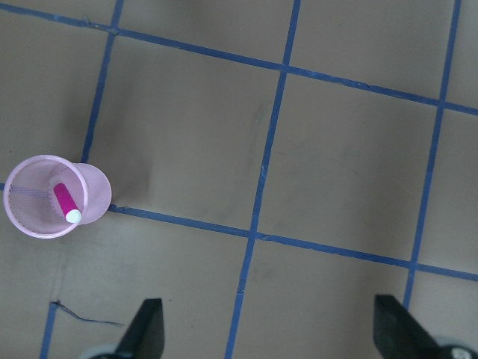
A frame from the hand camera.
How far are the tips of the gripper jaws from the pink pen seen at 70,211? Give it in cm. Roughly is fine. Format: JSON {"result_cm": 28}
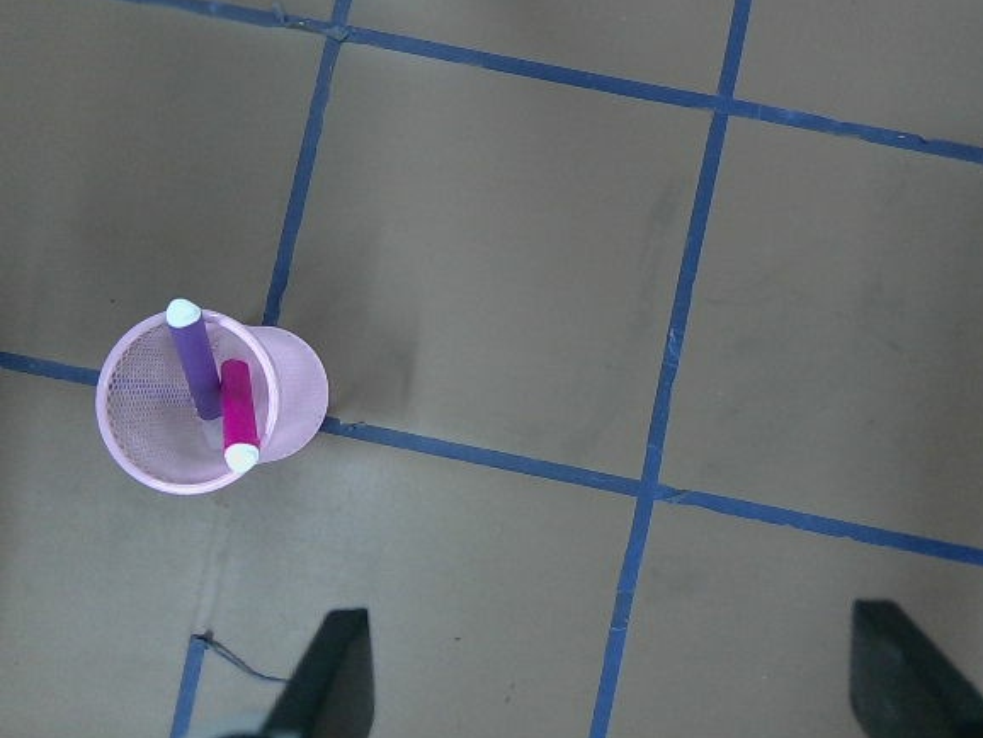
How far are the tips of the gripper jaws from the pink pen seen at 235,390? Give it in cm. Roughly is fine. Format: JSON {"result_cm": 30}
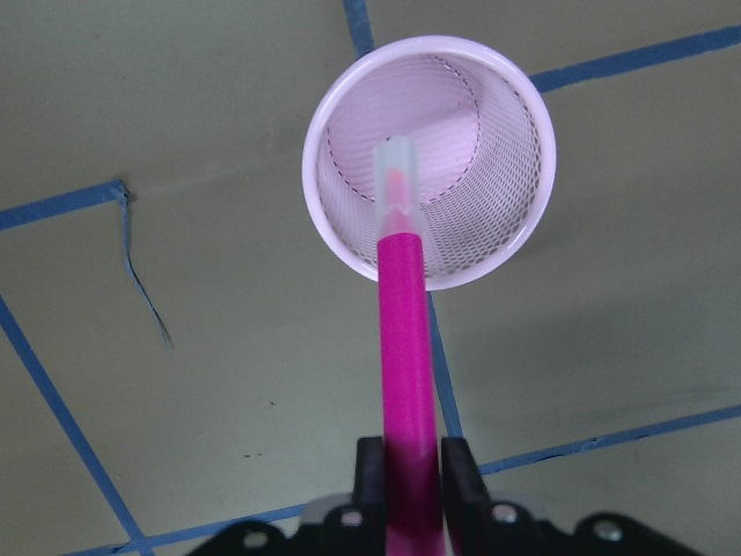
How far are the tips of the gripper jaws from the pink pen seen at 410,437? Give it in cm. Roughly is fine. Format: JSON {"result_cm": 2}
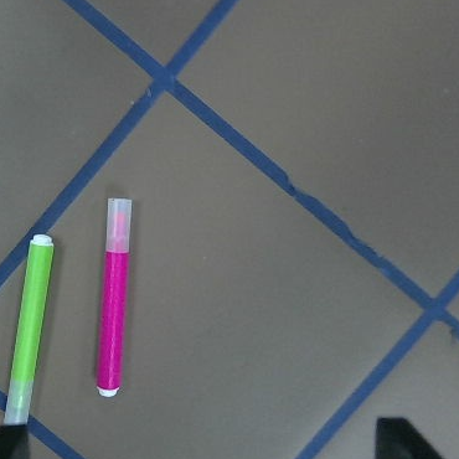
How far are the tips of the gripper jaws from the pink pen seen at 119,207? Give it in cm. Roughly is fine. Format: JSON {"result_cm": 23}
